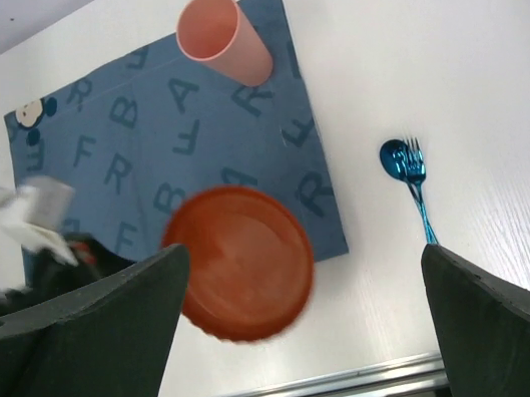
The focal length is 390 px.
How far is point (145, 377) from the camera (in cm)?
11.0
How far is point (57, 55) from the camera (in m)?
0.710
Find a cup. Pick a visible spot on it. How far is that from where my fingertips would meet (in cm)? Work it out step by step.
Where the fingertips would meet: pixel (303, 248), depth ≈ 14.9 cm
Cup: pixel (216, 35), depth ≈ 51.8 cm
Ahead = object depth − fingertip depth = 51.8 − 14.9 = 36.9 cm
Right of the fingertips ≈ -12.4 cm
Down from the fingertips ≈ -23.1 cm
Straight-line distance = √(ahead² + right² + down²) = √(36.9² + (-12.4)² + (-23.1)²) = 45.3 cm
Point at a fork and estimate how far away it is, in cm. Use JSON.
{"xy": [417, 173], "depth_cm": 49.3}
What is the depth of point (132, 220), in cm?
62.2
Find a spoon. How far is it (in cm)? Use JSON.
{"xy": [395, 150], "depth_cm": 49.0}
